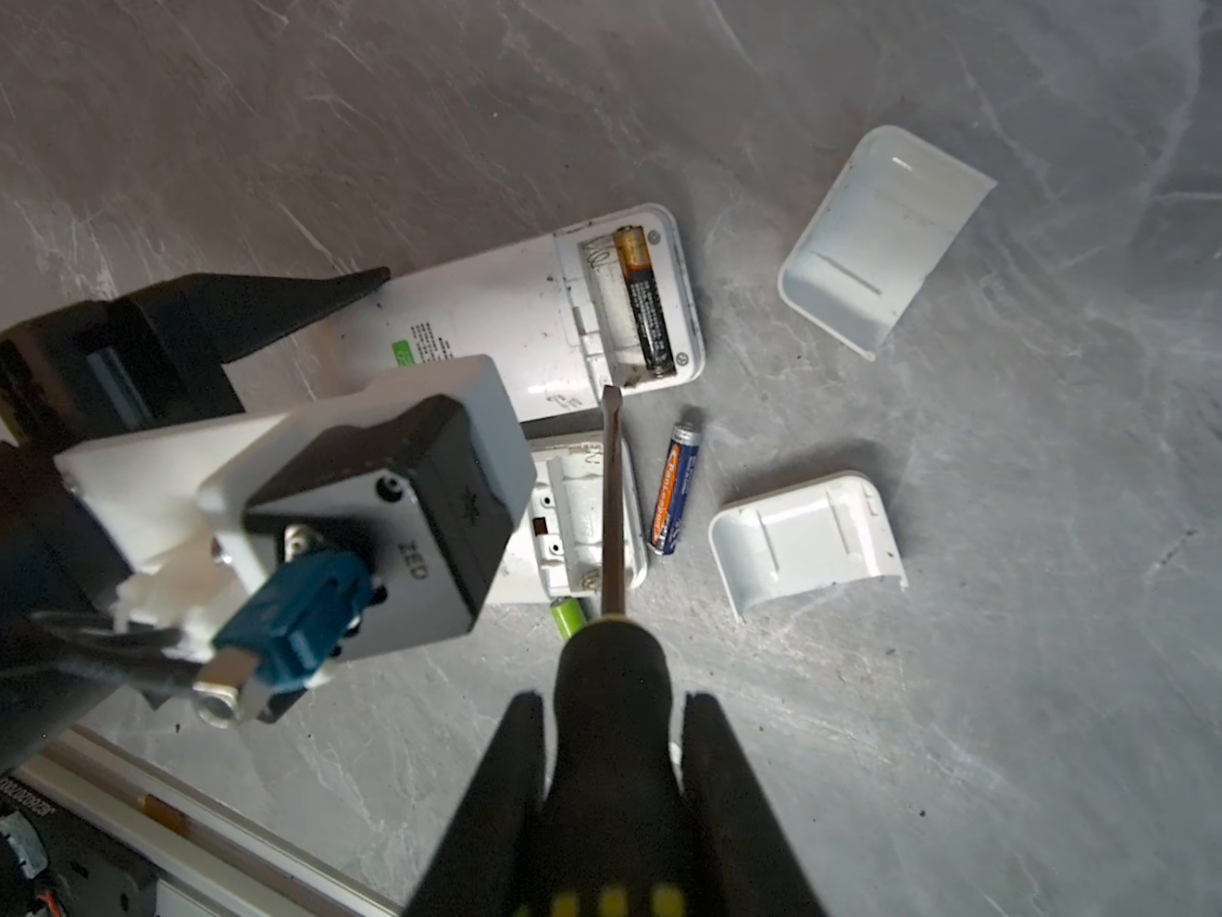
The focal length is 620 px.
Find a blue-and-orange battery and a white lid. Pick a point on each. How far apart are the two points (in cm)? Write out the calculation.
Blue-and-orange battery: at (686, 438), depth ~ 20.5 cm
White lid: at (903, 198), depth ~ 18.5 cm
Difference across the image ~ 9.3 cm
Depth difference = 20.5 - 18.5 = 2.0 cm
Distance = sqrt(difference across the image**2 + depth difference**2) = sqrt(9.3**2 + 2.0**2) = 9.5 cm
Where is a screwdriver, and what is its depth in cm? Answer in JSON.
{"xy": [606, 878], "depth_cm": 6.2}
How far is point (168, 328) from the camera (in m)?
0.14
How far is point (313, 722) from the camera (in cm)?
28.5
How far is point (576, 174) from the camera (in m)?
0.22
